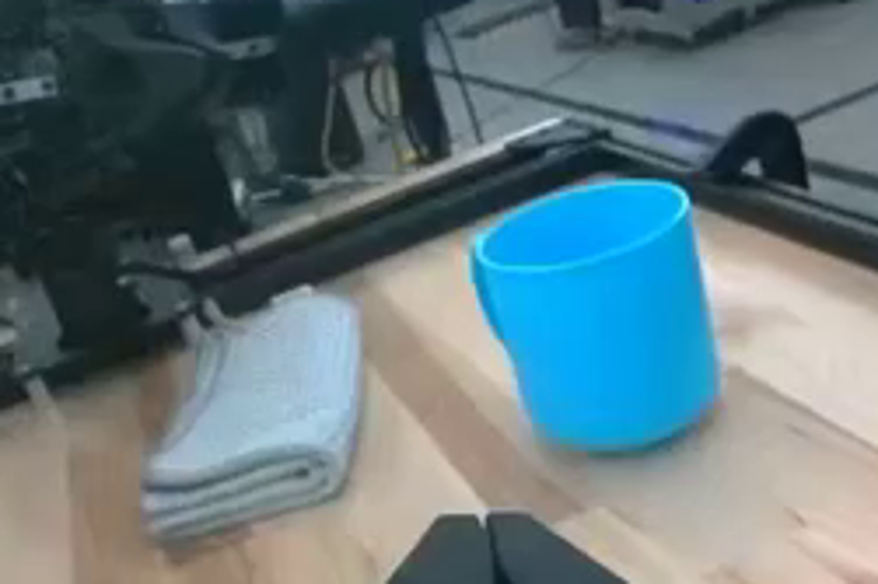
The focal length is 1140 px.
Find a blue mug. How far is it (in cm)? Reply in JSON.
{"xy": [585, 264], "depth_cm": 41.9}
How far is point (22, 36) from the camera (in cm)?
56.7
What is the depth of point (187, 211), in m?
1.132
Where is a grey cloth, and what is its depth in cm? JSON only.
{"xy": [250, 456], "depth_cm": 50.9}
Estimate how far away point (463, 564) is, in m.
0.091
